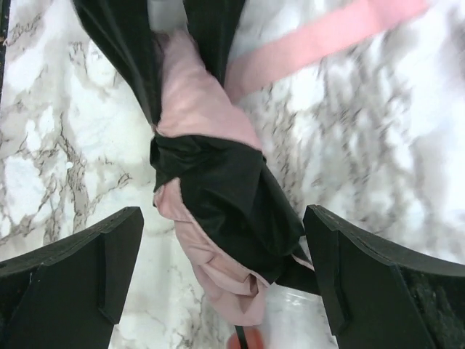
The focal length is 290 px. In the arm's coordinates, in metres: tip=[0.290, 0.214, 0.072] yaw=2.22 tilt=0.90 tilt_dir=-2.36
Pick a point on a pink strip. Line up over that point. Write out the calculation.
Pink strip: at (343, 28)
Spot straight below the gripper: (223, 213)
Error right in the image ≈ 0.077 m
Error up in the image ≈ 0.130 m
Image right, in the arm's axes = (cos(yaw), sin(yaw)) = (cos(2.22), sin(2.22)) = (-0.605, 0.797)
Image up, in the arm's axes = (-sin(yaw), cos(yaw)) = (-0.797, -0.605)
Move = error right × image right + error up × image up = 0.077 × (-0.605, 0.797) + 0.130 × (-0.797, -0.605) = (-0.150, -0.017) m
Goal = tip + move = (0.290, 0.214) + (-0.150, -0.017) = (0.140, 0.197) m
Length of the move = √((-0.150)² + (-0.017)²) = 0.151 m
Lined up already (within 0.02 m)? 0.151 ≥ 0.02, so no
